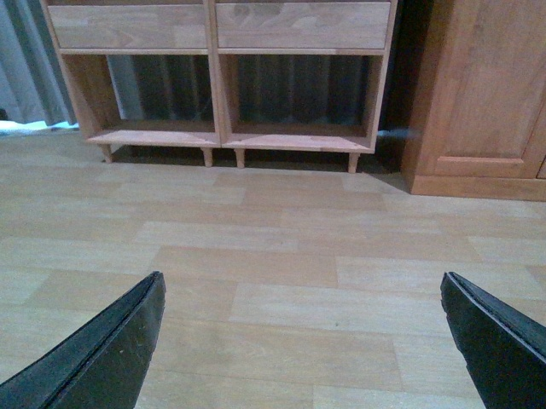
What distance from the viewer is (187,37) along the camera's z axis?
114.5 cm

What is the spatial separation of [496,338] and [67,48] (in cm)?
151.4

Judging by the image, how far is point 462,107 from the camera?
3.463 feet

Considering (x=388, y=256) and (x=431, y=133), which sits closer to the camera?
(x=388, y=256)

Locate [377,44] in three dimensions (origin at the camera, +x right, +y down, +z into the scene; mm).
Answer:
(337, -529, 1089)

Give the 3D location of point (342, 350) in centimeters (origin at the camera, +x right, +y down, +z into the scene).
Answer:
(13.6, 27.9, 66.1)

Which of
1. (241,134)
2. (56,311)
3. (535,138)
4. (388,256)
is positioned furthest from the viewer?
(241,134)

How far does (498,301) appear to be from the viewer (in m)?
0.08

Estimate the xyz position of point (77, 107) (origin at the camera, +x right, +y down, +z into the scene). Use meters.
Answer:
(-0.773, -0.398, 1.329)

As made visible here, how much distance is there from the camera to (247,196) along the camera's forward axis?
1191 mm

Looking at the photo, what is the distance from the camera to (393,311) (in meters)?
0.76

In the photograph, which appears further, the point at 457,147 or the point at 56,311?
the point at 457,147

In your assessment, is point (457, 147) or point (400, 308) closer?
point (400, 308)

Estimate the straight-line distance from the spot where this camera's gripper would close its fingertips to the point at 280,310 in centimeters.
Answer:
68.9

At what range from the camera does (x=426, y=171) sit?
1.17m

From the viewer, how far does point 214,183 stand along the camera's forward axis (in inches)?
50.00

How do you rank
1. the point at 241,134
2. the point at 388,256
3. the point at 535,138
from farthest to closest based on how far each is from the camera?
the point at 241,134
the point at 535,138
the point at 388,256

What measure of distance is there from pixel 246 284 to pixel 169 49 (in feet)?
2.84

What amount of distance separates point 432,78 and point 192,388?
1063 millimetres

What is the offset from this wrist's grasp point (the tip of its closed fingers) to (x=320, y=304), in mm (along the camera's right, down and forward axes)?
(100, 197, 673)

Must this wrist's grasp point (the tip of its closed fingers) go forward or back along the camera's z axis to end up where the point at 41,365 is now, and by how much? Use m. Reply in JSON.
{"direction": "back", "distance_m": 0.037}

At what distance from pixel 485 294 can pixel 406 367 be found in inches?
25.12

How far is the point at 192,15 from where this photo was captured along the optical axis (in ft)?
3.62

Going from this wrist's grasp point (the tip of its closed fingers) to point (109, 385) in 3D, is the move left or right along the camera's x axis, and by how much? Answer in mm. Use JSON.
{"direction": "left", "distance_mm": 44}

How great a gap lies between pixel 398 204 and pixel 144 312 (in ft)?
3.79

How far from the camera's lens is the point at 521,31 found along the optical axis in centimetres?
93.5

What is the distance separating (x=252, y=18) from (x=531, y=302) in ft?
3.64
